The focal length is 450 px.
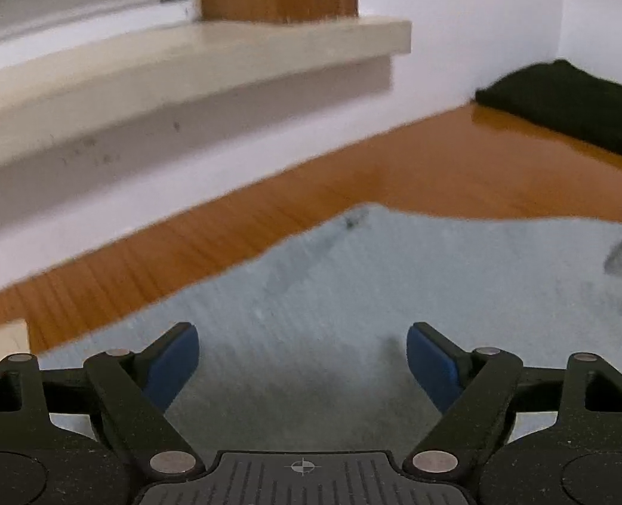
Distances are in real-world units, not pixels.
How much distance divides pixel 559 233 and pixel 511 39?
411mm

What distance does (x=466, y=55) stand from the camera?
46.3cm

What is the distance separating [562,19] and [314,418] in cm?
81.1

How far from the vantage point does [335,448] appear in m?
0.145

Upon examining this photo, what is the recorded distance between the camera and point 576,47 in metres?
0.639

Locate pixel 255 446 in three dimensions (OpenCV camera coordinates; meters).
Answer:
(-0.019, 0.068, 0.145)

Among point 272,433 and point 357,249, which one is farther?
point 357,249

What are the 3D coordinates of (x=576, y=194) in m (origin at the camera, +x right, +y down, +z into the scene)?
(0.220, -0.044, 0.320)

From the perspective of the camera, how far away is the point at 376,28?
0.296m

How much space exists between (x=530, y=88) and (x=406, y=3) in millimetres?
247

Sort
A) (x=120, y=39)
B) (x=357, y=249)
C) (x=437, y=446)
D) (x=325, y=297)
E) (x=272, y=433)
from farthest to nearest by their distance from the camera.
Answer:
(x=120, y=39)
(x=357, y=249)
(x=325, y=297)
(x=272, y=433)
(x=437, y=446)

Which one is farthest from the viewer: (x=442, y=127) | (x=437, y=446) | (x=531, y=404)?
(x=442, y=127)

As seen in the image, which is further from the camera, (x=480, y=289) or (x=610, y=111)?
(x=610, y=111)

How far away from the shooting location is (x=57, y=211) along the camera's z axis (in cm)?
23.3

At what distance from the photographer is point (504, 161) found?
0.367m

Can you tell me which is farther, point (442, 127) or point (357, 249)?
point (442, 127)

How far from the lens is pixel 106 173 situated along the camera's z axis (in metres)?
0.246

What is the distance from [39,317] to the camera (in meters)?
0.207

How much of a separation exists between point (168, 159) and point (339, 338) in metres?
0.166

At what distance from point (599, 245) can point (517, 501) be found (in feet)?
0.838

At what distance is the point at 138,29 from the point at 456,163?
11.22 inches

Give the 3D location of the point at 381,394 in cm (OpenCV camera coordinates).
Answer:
(2.7, 5.4, 16.2)

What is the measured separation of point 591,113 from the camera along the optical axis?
0.442 meters
